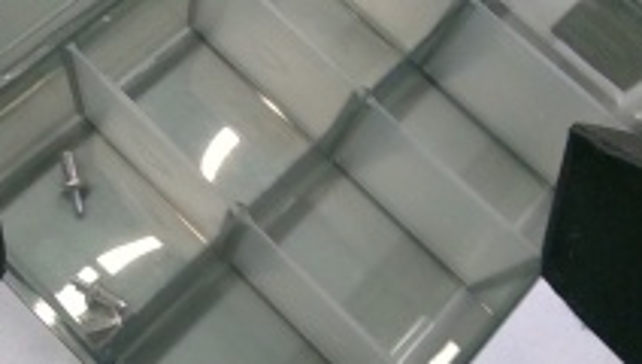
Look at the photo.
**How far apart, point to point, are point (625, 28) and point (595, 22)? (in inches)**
0.4

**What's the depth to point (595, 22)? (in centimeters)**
23.7

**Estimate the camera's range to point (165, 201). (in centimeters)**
19.9

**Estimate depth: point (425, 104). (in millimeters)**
234

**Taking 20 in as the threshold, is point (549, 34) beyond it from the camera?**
nope

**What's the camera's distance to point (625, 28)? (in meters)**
0.232

